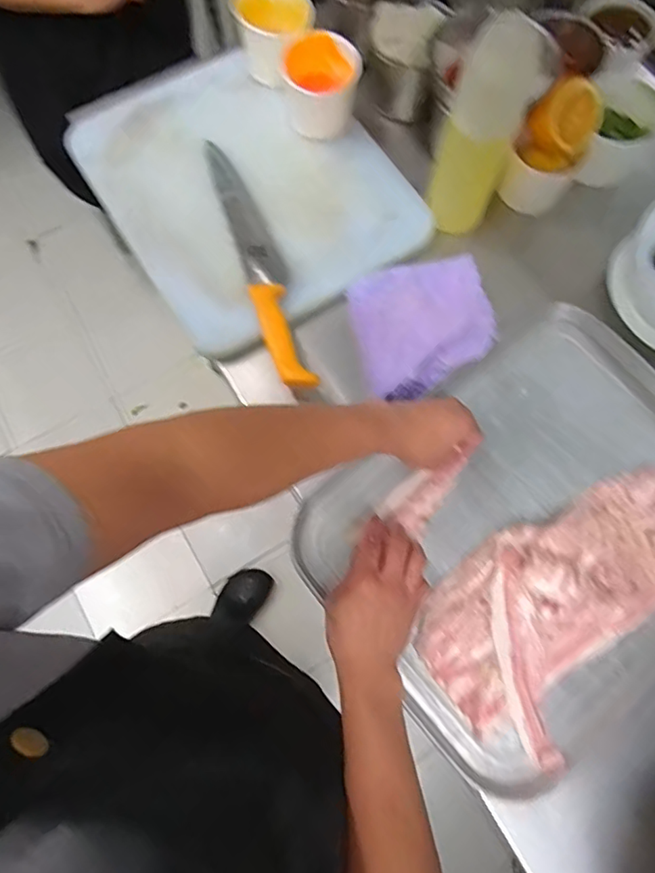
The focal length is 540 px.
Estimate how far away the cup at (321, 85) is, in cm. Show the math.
Opposite edges: (320, 29), (320, 141)
Actual size across the line of sight ~ 13.8 cm
Size in the image = 141 - 29 = 112 px
Distance = focal length * actual size / size in the image = 540 * 13.8 / 112 = 66.5 cm
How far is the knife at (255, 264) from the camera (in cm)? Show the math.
Opposite edges: (216, 145), (295, 389)
Actual size across the line of sight ~ 30.0 cm
Size in the image = sqrt((295 - 216)**2 + (389 - 145)**2) = 256 px
Distance = focal length * actual size / size in the image = 540 * 30.0 / 256 = 63.3 cm
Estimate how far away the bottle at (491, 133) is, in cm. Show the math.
Opposite edges: (536, 22), (435, 226)
Actual size across the line of sight ~ 24.0 cm
Size in the image = sqrt((536 - 435)**2 + (226 - 22)**2) = 228 px
Distance = focal length * actual size / size in the image = 540 * 24.0 / 228 = 56.8 cm
